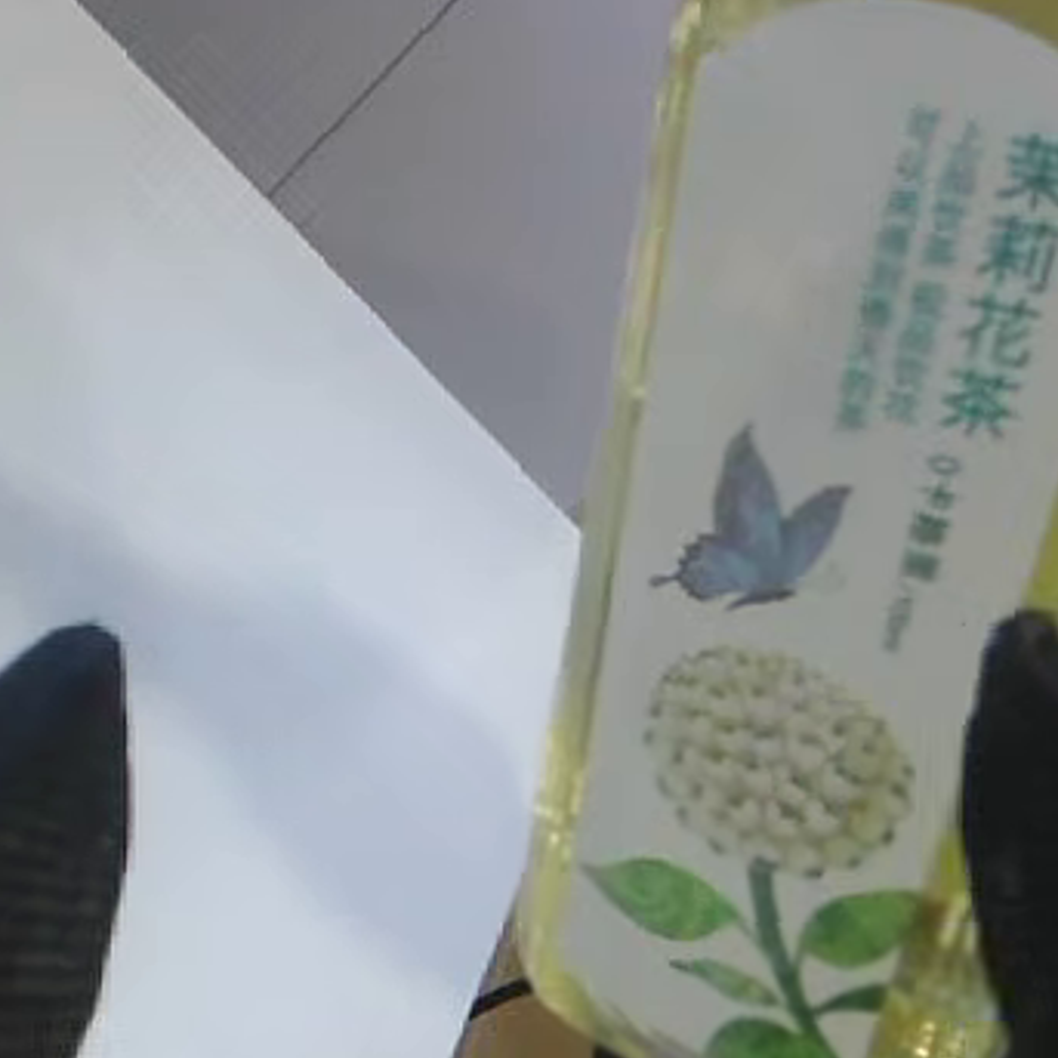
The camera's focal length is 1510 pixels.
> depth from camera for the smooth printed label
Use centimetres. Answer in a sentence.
The z-distance from the camera to the smooth printed label is 13.8cm.
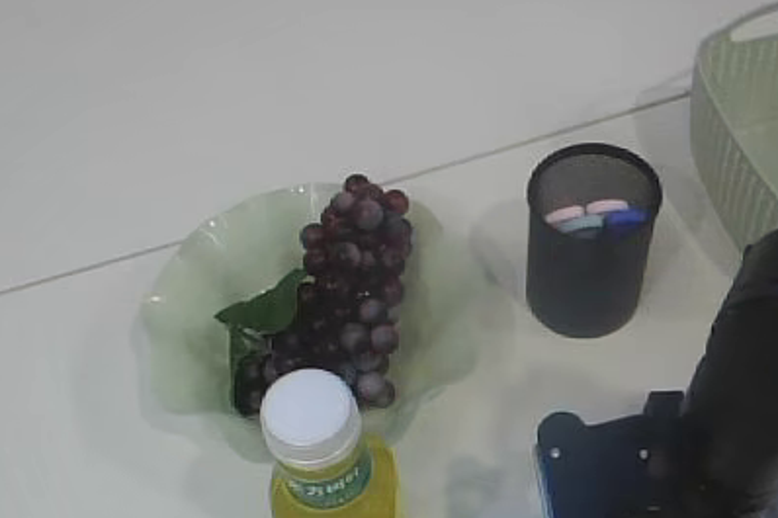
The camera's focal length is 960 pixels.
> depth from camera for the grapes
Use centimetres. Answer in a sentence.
The z-distance from the camera to the grapes is 59.6cm.
